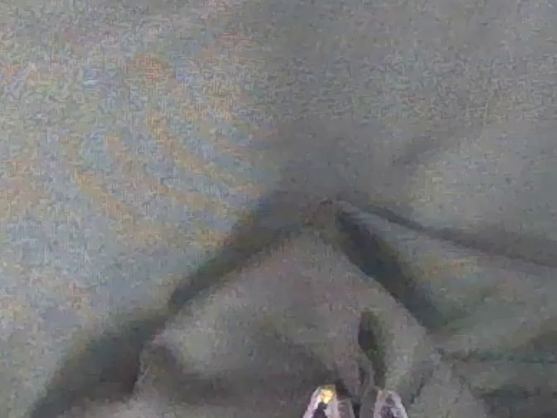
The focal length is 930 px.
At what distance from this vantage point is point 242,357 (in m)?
0.17

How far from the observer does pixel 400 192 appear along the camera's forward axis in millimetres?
159

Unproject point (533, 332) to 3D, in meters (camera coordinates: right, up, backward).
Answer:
(0.048, -0.023, -0.170)

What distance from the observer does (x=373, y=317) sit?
15.9 centimetres

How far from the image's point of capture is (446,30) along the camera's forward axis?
0.478 ft

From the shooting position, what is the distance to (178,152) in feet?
0.51

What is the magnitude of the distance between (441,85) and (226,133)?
0.04m

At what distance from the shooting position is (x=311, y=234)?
16.2cm

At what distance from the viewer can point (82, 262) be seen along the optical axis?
0.548 ft

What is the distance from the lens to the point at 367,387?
0.15 m

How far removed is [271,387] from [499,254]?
0.154 ft

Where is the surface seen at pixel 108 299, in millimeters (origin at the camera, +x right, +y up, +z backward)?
(-30, -17, -170)

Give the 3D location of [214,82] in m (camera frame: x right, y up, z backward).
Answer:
(-0.010, 0.020, -0.151)

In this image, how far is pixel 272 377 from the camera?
16.3cm
